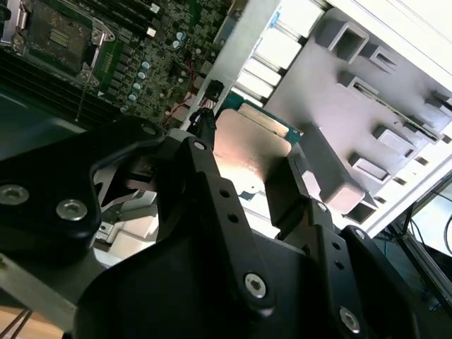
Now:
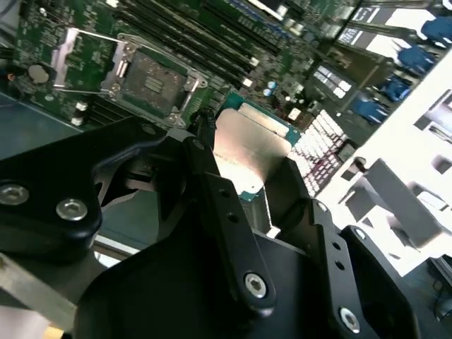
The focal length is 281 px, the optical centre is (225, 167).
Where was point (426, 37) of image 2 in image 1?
out of view
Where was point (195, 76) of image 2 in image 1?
[101, 28]
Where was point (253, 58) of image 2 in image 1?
[153, 4]
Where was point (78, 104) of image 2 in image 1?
out of view
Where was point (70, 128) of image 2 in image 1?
out of view
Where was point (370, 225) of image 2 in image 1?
hidden
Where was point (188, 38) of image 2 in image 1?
out of view
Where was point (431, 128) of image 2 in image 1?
[356, 86]
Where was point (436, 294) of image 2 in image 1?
[423, 288]
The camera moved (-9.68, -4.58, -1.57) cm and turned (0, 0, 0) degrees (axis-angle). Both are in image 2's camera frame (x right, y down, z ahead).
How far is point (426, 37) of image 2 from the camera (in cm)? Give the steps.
In image 1: out of view, so can't triangulate
Depth by eye ≈ 18.3 cm
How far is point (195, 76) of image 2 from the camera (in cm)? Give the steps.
In image 1: (101, 28)
Lens distortion: small
Without the rotation = (101, 28) rotated by (0, 0, 0) degrees = (101, 28)
Shift in x = 101 - 195 = -94 px
Pixels from centre = 101 - 225 = -124 px
Depth = (focal length × move right - pixels from centre × move ahead) / shift = (281 × (-9.68) - (-124) × (-1.57)) / (-94) = (-2720.08 - 194.68) / (-94) = -2914.76 / (-94) = 31.0 cm
